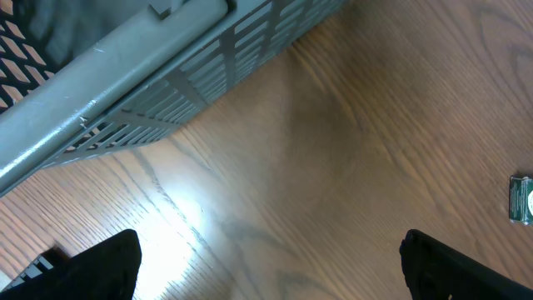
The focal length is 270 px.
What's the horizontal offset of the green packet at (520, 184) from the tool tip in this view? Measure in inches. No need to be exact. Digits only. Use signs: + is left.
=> -14
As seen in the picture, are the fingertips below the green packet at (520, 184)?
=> yes
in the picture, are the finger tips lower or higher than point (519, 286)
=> higher
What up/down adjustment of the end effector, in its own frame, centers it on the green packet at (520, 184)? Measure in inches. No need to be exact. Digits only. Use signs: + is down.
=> 5
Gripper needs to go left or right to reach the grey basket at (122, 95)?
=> left
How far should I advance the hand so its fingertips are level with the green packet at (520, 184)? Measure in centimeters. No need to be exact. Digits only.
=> 24
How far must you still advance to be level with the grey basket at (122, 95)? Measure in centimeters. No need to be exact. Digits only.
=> 5
